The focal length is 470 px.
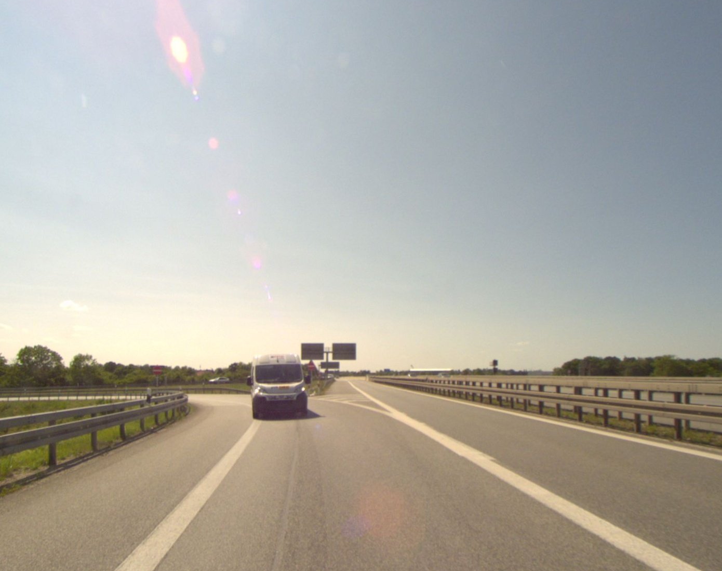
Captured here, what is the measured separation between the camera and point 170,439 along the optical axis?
471 inches

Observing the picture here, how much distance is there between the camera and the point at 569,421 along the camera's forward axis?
52.3ft

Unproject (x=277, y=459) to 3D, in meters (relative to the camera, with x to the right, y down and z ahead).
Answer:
(-1.66, 3.37, 8.78)

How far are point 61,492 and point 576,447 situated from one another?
9767 mm

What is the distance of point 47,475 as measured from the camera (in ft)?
24.7

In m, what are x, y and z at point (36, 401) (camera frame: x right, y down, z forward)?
(-42.22, 14.28, 55.03)

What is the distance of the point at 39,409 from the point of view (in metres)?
51.3

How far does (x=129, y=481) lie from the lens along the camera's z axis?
6888 mm

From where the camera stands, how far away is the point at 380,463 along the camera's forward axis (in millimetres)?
8190

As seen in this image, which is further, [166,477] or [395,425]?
[395,425]

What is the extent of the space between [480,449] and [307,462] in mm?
3641

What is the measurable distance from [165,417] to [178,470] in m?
11.0

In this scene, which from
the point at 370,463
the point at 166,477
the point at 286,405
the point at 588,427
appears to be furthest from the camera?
the point at 286,405

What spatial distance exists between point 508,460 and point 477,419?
7252 mm

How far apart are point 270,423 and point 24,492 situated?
9835mm

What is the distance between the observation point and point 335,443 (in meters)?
10.7

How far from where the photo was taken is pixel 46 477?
7.32 metres

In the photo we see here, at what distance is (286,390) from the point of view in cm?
1642

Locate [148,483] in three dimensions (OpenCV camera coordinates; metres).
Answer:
(-3.39, 3.06, 6.72)

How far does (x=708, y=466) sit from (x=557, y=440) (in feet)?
10.9

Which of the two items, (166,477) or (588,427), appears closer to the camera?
(166,477)

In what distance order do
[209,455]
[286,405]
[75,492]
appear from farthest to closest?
[286,405], [209,455], [75,492]

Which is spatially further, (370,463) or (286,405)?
(286,405)
